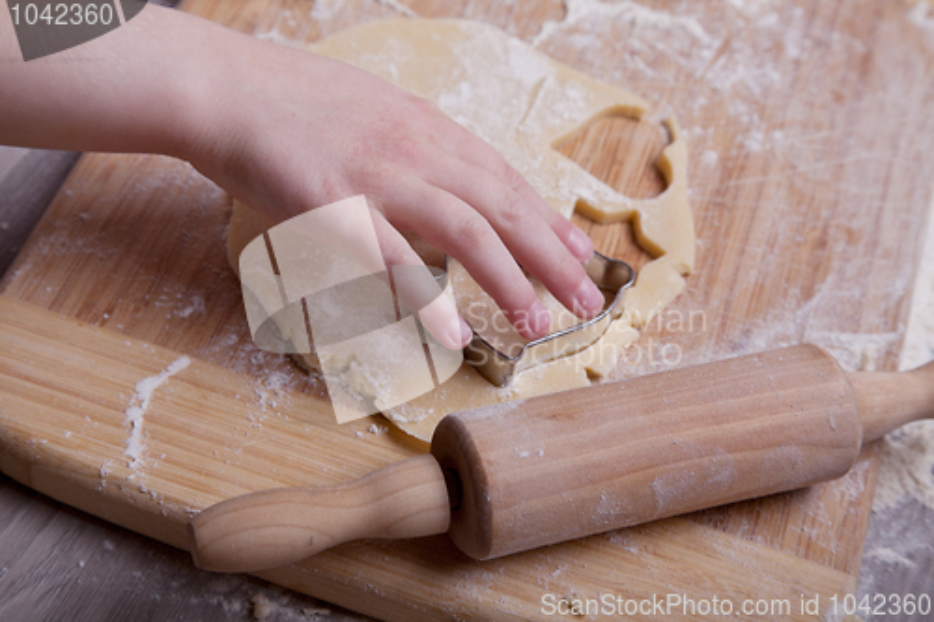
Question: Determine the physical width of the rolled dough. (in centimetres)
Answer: 20.4 centimetres

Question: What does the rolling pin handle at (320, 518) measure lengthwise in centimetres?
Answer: 8.2 centimetres

